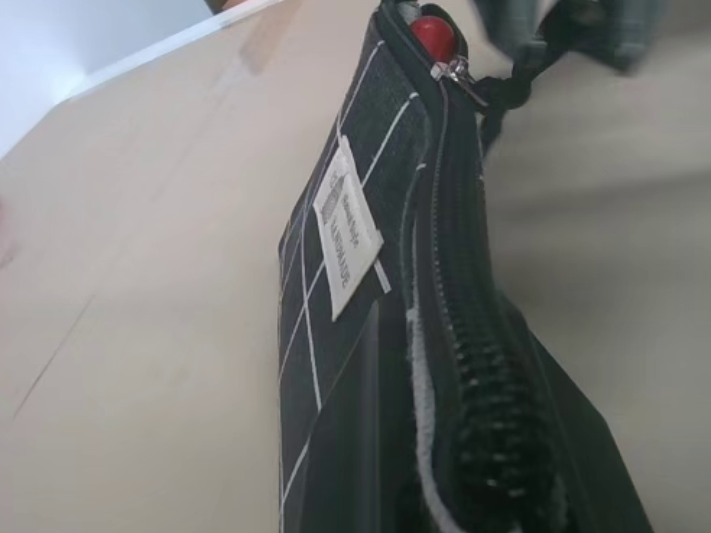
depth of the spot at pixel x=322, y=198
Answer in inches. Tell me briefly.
6.2 inches, roughly.

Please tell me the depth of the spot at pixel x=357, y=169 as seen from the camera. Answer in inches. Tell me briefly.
5.5 inches or so.

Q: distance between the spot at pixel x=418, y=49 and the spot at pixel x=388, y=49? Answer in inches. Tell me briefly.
Estimated: 0.5 inches.

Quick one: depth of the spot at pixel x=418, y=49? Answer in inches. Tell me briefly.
5.1 inches or so.

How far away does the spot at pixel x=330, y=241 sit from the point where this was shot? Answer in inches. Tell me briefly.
Around 5.7 inches.

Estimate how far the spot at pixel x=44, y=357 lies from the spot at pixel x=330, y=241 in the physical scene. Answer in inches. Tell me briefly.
Somewhere around 9.1 inches.

